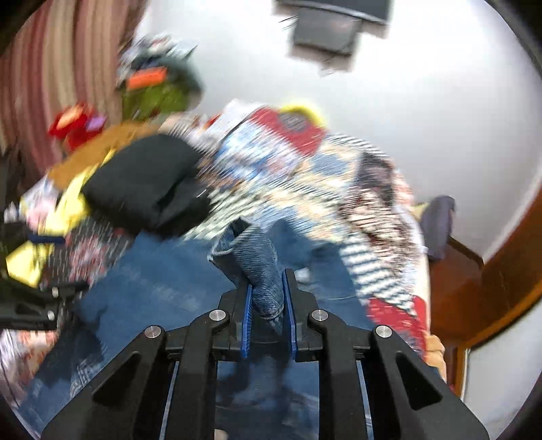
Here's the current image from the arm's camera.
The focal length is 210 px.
* **pixel 424,306 z-depth (m):** 0.372
* **depth to pixel 115,113 (m):** 1.182
* **pixel 242,341 → pixel 306,99 length (m):** 1.432
* **viewer distance to pixel 242,341 (m):** 0.064
* **pixel 208,91 camera range (m):** 1.374
* **depth to pixel 203,57 (m):** 1.180
* **estimated 3D distance, pixel 203,57 to pixel 208,91 (m):** 0.308
* **distance pixel 115,113 to pixel 424,306 (m):** 2.092
